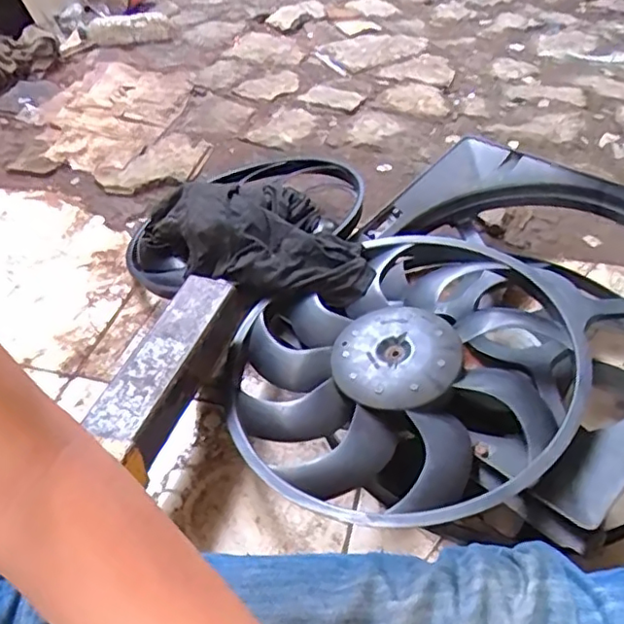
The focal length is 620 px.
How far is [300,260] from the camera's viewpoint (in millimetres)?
831

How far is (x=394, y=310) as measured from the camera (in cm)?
74.5

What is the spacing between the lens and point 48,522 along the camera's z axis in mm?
275

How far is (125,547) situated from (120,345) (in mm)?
631

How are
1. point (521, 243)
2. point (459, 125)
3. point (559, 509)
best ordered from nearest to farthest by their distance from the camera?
point (559, 509) < point (521, 243) < point (459, 125)

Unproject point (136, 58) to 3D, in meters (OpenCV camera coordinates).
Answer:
(-0.428, -0.618, 1.501)

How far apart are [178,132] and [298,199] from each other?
513mm

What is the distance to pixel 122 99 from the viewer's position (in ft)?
4.461

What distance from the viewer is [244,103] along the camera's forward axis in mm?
1377

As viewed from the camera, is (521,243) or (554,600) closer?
(554,600)

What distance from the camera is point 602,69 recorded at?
4.759 ft

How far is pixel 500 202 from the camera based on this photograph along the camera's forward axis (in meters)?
0.898

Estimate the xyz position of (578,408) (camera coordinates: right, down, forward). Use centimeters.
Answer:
(27.2, 9.8, 62.6)

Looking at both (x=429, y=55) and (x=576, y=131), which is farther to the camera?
(x=429, y=55)

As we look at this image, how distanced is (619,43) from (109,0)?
1.298 metres

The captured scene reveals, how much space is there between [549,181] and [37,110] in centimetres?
104.3

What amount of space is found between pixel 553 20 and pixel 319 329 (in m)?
1.391

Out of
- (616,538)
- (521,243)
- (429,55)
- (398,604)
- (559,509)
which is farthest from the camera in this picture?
(429,55)

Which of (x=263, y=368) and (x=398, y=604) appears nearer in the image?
(x=398, y=604)

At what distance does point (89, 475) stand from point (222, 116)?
3.896 ft

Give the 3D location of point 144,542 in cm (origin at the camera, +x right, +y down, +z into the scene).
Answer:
(-7.8, 10.7, 28.6)

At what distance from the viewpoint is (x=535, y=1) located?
1721mm

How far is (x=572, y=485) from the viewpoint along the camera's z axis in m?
0.597
